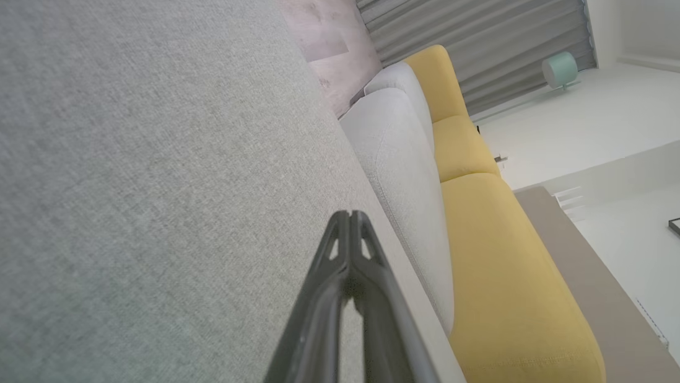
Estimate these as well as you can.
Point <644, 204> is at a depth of 160.4 centimetres.
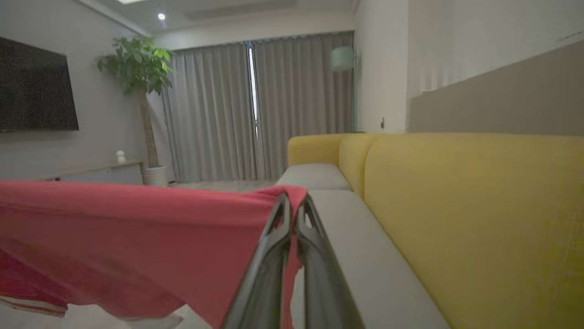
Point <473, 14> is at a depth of 113.1 centimetres.
